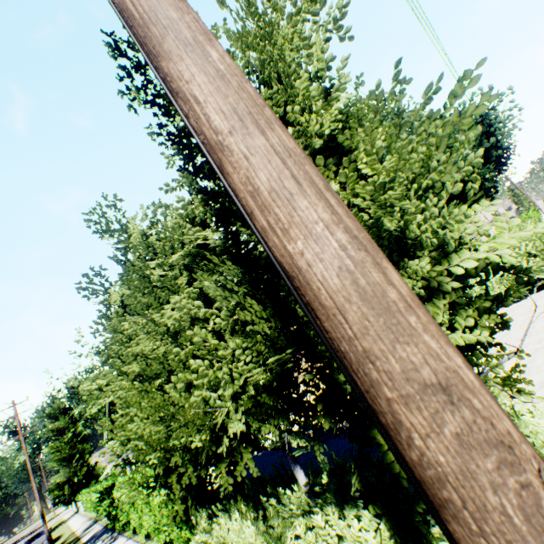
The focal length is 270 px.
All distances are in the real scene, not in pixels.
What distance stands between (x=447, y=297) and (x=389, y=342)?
1.67 metres

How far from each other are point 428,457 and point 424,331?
21cm

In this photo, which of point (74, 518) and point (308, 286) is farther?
point (74, 518)

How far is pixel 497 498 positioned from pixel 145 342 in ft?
13.6

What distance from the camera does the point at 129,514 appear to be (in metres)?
12.1

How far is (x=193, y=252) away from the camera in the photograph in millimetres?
2863

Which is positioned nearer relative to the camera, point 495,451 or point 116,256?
point 495,451

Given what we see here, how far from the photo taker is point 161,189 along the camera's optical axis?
6.32ft

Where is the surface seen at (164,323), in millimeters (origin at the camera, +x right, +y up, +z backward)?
(-1680, -804, -4250)

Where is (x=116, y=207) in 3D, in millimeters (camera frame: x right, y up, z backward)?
(-3105, 1277, -5414)

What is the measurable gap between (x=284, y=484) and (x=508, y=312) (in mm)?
11445

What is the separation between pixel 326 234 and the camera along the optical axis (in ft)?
1.83

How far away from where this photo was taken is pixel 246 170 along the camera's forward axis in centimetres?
64

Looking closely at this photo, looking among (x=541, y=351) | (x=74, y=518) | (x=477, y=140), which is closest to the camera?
(x=541, y=351)

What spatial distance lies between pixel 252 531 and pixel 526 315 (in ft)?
35.8

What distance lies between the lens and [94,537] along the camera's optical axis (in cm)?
1611

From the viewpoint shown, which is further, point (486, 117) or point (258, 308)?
point (486, 117)

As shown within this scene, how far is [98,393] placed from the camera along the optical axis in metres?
5.57

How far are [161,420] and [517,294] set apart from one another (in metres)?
4.52

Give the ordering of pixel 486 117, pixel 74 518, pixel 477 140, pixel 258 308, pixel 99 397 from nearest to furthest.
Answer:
pixel 258 308 → pixel 99 397 → pixel 477 140 → pixel 486 117 → pixel 74 518

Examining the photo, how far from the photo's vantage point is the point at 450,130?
2.45m

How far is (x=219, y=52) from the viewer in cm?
75

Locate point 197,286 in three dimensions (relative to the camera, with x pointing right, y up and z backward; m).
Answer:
(-1.09, -0.22, -3.97)
